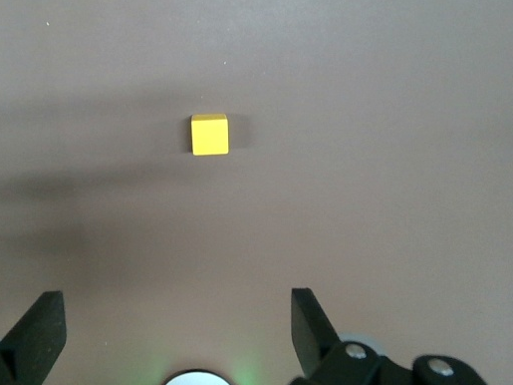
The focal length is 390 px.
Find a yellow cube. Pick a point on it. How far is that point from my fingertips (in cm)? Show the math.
Where the fingertips would meet: at (178, 295), depth ≈ 16.4 cm
Yellow cube: at (211, 141), depth ≈ 54.1 cm
Ahead = object depth − fingertip depth = 54.1 − 16.4 = 37.7 cm
Right of the fingertips ≈ 2.2 cm
Down from the fingertips ≈ -7.9 cm
Total distance = √(ahead² + right² + down²) = √(37.7² + 2.2² + (-7.9)²) = 38.6 cm
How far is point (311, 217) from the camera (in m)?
0.624
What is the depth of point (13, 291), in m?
0.663
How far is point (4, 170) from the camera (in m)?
0.600
